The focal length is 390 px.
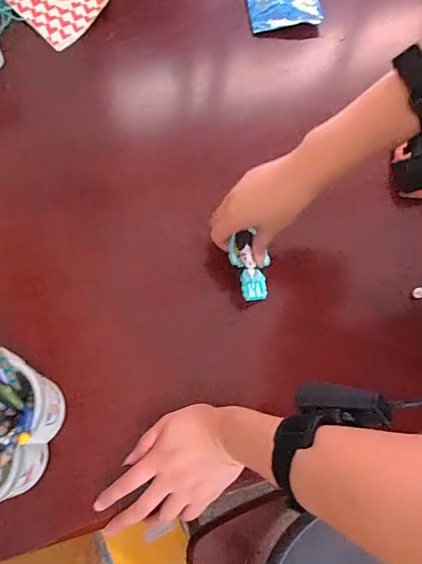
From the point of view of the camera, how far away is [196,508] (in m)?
0.37

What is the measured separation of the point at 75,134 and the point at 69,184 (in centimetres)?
8.2

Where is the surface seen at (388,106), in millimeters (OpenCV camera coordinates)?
(151, -149, 370)

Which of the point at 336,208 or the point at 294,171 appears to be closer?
the point at 294,171

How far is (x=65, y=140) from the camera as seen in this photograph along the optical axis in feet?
2.21

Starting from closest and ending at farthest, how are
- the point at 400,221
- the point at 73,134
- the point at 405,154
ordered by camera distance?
1. the point at 405,154
2. the point at 400,221
3. the point at 73,134

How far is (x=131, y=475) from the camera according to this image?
0.37 metres

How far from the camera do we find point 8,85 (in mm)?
601

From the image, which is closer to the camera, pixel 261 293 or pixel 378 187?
pixel 261 293

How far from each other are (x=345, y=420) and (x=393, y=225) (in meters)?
0.36

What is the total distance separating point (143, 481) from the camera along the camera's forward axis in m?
0.37

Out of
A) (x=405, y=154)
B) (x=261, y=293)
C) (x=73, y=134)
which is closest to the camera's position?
(x=405, y=154)

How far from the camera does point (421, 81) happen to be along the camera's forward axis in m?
0.35

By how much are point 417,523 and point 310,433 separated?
10.5cm

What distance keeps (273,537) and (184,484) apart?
0.49 metres

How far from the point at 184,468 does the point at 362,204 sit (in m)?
0.45

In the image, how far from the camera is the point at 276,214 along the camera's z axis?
417 mm

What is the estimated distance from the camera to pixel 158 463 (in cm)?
37.5

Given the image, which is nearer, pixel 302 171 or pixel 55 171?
pixel 302 171

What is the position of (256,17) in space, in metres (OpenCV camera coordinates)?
(0.067, -0.411, 0.667)

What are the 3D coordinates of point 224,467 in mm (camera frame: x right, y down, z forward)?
(13, 189, 380)

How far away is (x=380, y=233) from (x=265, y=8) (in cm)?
40.3

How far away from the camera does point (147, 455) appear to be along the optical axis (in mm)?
379
